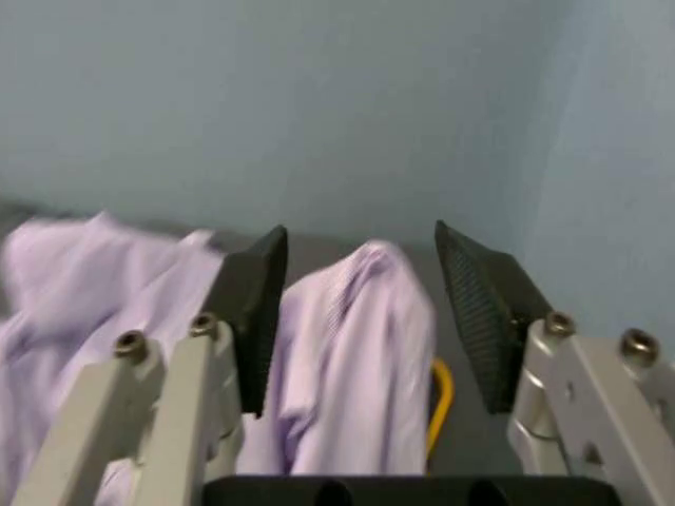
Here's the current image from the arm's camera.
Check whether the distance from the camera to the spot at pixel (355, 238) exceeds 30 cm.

yes

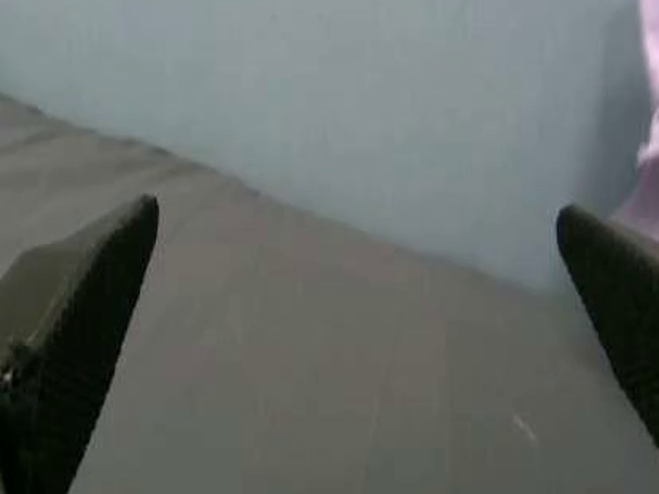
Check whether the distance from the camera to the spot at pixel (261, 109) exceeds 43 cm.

yes

